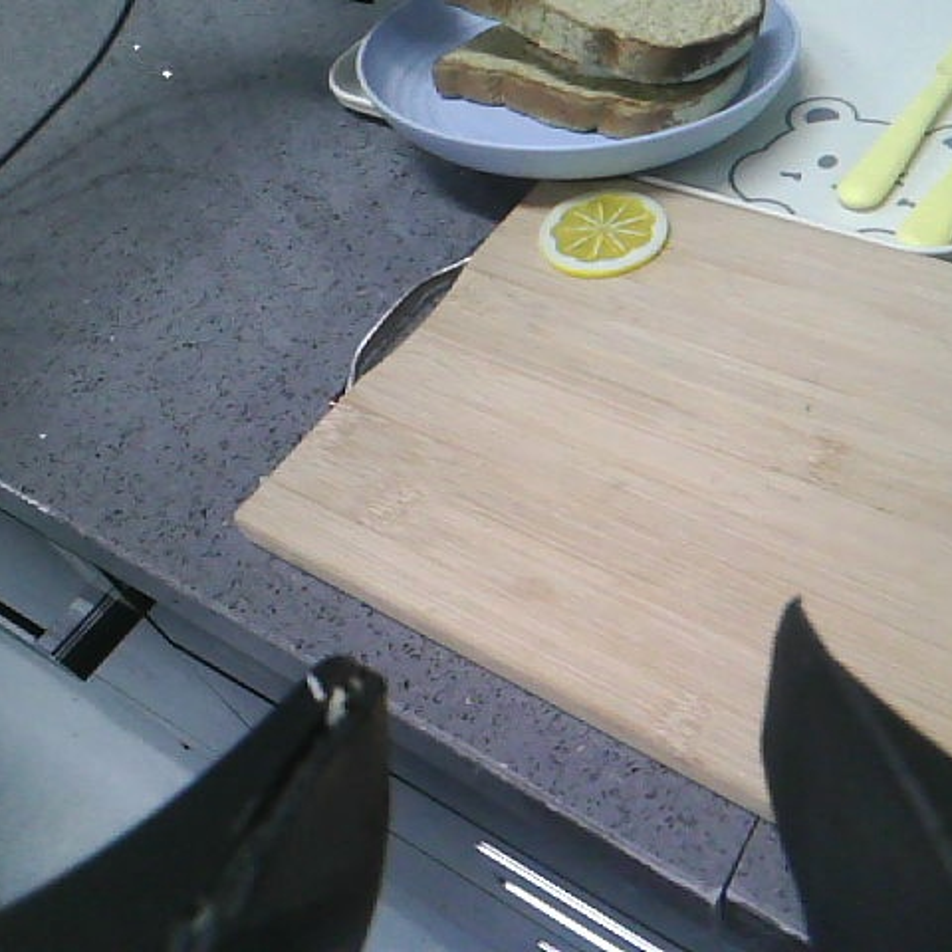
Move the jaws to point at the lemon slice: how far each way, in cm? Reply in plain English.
The alignment correction needed for the lemon slice in the end effector's frame is 1.8 centimetres to the right and 1.0 centimetres up.
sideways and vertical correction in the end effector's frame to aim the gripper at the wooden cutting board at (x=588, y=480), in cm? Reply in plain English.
The alignment correction needed for the wooden cutting board at (x=588, y=480) in the tool frame is 1.0 centimetres to the right and 6.4 centimetres down.
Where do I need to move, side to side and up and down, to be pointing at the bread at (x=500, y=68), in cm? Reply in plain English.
In its own frame, the gripper should go toward the bread at (x=500, y=68) by 3.1 centimetres to the left and 7.9 centimetres up.
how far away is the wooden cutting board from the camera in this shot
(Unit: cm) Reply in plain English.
Measured from the camera, the wooden cutting board is 35.8 centimetres away.
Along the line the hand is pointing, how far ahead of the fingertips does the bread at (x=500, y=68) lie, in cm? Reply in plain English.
Along the tool axis, the bread at (x=500, y=68) sits beyond the tool tip by 43.5 centimetres.
